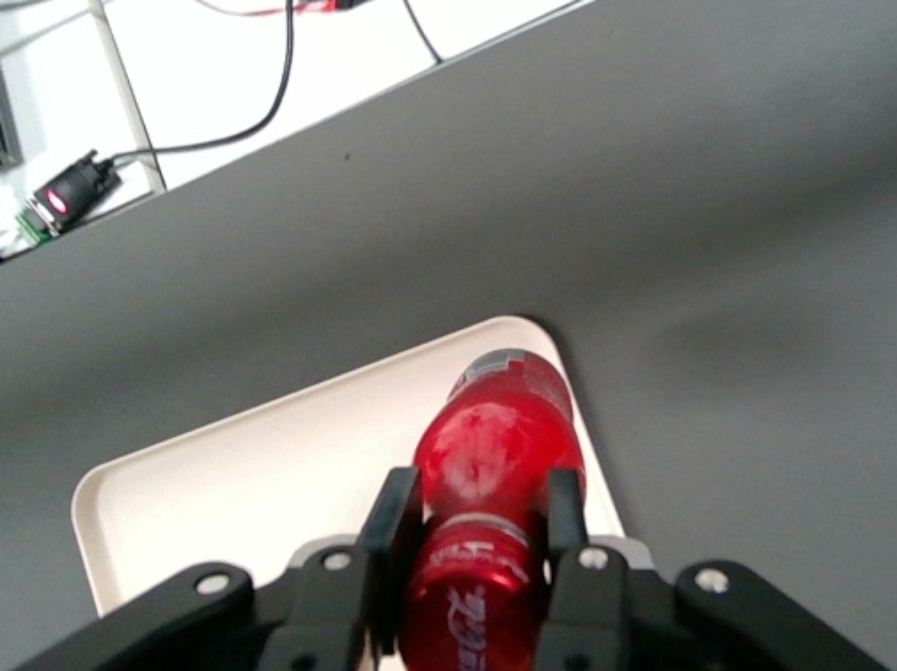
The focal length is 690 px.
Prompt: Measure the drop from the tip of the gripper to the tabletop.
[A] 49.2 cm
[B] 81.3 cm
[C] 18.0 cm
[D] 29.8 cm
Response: D

